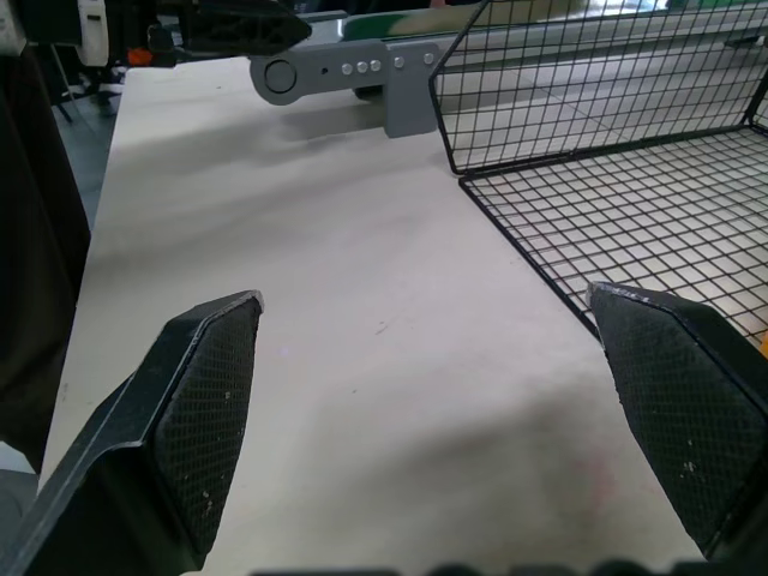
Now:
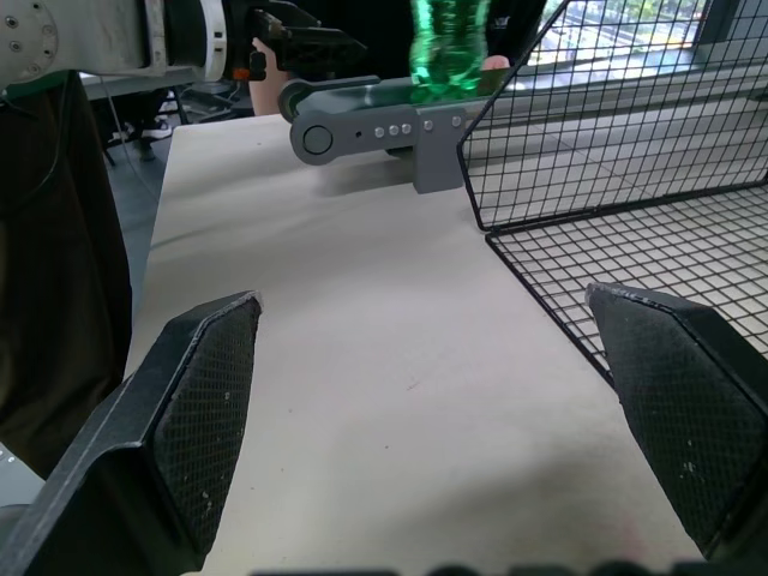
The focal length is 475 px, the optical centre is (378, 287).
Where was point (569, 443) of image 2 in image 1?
[544, 384]
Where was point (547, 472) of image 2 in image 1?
[522, 413]
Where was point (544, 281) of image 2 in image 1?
[519, 224]
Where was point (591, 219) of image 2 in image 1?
[567, 162]
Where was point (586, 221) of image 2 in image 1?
[562, 164]
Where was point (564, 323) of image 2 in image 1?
[539, 265]
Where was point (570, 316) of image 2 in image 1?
[546, 258]
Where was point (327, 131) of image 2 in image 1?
[290, 66]
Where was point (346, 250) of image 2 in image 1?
[313, 195]
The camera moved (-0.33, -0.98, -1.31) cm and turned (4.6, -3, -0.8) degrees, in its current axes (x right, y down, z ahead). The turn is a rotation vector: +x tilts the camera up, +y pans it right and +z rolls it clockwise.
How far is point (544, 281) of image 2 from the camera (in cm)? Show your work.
In image 1: (519, 224)
Lens distortion: small
Corrected for the turn = (519, 224) rotated by (-4.6, 3, 0.8) degrees = (546, 264)
Shift in y = 264 - 281 = -17 px
Pixels from centre = 264 - 287 = -23 px
Depth = (focal length · move down - pixels from centre · move ahead) / shift = (475 · (-0.98) - (-23) · (-1.31)) / (-17) = (-465.5 - 30.13) / (-17) = -495.63 / (-17) = 29.2 cm
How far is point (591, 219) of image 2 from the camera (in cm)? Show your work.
In image 1: (567, 162)
Lens distortion: small
Corrected for the turn = (567, 162) rotated by (-4.6, 3, 0.8) degrees = (594, 203)
Shift in y = 203 - 219 = -16 px
Pixels from centre = 203 - 287 = -84 px
Depth = (focal length · move down - pixels from centre · move ahead) / shift = (475 · (-0.98) - (-84) · (-1.31)) / (-16) = (-465.5 - 110.04) / (-16) = -575.54 / (-16) = 36.0 cm
